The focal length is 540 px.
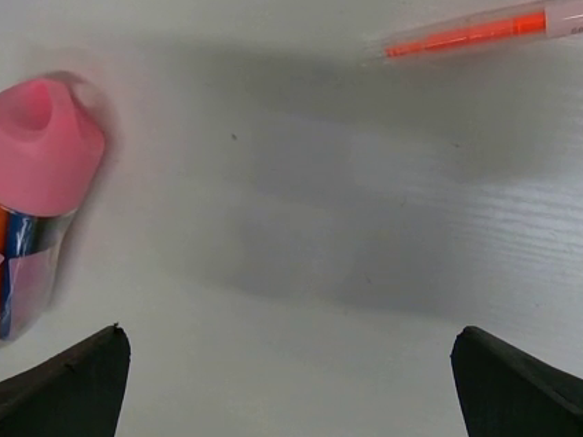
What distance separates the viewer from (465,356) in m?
0.136

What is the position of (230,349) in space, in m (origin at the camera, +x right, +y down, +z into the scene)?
(-0.029, 0.063, 0.257)

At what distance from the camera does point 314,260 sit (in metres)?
0.218

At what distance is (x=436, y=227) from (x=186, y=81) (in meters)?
0.105

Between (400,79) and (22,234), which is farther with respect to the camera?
(22,234)

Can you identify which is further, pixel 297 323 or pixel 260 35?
pixel 297 323

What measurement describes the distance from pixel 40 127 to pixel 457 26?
0.467 ft

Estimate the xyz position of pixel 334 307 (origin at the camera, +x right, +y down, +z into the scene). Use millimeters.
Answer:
(18, 37, 226)

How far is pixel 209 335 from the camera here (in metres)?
0.257

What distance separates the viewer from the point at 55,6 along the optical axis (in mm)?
204

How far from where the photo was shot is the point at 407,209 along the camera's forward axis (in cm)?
19.6

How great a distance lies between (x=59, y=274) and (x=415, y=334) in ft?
0.575

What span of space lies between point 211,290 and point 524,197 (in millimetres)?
137

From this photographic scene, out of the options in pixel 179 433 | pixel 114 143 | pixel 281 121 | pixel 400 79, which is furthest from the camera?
pixel 179 433

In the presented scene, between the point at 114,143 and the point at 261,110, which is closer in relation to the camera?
the point at 261,110

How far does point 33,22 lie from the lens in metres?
0.210

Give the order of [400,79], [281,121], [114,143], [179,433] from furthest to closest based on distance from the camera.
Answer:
[179,433]
[114,143]
[281,121]
[400,79]

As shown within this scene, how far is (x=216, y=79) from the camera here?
197 mm

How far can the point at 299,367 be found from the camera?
248mm

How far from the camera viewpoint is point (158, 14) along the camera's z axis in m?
0.193

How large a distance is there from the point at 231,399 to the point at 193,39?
17.5 centimetres

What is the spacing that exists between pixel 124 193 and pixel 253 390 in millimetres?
114

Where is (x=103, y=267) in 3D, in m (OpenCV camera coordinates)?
(-0.090, 0.024, 0.258)
